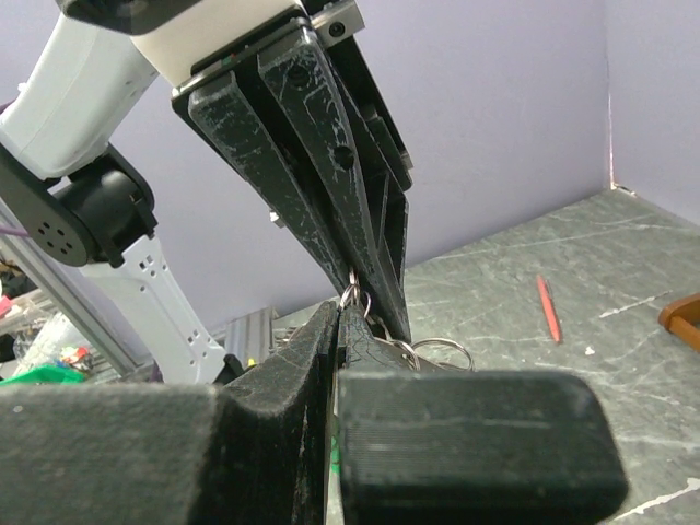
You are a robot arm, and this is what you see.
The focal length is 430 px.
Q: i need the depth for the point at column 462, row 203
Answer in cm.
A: 82.1 cm
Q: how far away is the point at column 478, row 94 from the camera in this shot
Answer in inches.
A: 28.5 in
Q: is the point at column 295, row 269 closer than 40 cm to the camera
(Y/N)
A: N
